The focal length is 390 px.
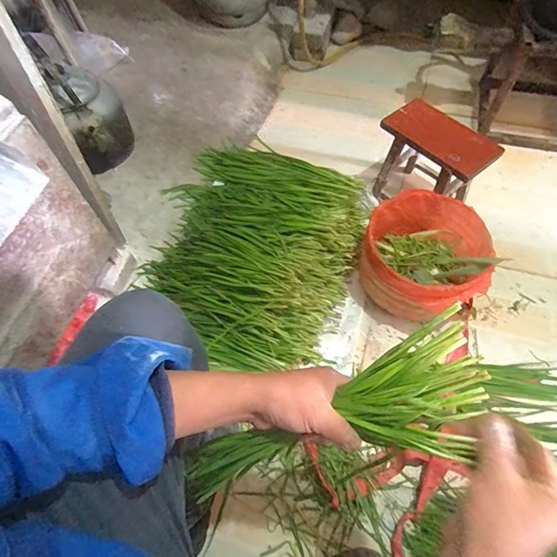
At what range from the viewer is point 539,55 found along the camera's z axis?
1060 mm

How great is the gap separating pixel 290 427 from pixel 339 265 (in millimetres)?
649

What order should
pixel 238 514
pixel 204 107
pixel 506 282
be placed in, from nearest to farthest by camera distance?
pixel 238 514
pixel 506 282
pixel 204 107

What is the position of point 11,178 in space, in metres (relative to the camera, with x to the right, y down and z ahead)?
(-0.404, -0.151, 0.593)

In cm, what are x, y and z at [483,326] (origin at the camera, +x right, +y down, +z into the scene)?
(50.0, 11.7, 96.0)

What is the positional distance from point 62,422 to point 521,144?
4.754ft

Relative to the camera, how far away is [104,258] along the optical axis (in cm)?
92.3

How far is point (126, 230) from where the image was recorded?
1.12 m

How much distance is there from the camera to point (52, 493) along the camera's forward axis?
41.7cm

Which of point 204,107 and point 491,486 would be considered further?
point 204,107

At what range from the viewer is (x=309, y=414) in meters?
0.40

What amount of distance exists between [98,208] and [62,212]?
0.12 meters

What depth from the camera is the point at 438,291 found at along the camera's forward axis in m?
0.83

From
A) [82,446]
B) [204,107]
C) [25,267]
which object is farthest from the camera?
[204,107]

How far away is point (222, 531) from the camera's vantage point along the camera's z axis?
786mm

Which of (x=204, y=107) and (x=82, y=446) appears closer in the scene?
(x=82, y=446)

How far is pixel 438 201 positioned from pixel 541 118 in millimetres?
684

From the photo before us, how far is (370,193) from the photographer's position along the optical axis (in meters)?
1.18

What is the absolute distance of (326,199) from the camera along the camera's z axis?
42.08 inches

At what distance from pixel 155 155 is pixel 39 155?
58.8cm

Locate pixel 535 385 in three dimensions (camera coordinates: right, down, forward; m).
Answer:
(0.576, 0.241, 0.881)

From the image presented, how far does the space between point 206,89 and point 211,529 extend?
51.25 inches

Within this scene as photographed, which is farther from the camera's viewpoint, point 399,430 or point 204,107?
point 204,107
